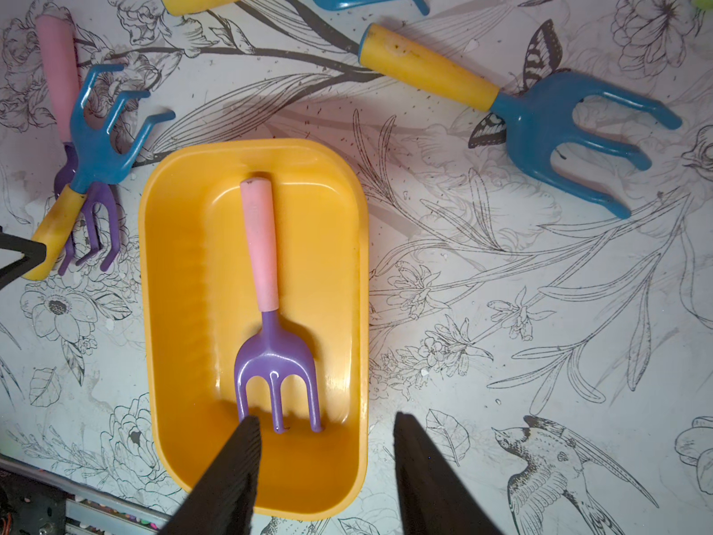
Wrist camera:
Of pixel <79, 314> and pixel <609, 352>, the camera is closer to pixel <609, 352>.
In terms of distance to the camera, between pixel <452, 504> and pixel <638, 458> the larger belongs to pixel <638, 458>.
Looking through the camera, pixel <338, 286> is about 25 centimetres away.
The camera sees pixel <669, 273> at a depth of 23 centimetres.
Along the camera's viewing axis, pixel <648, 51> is 22 centimetres out.
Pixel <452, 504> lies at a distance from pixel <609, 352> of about 25 centimetres.
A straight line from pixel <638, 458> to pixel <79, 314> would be 51 centimetres long.
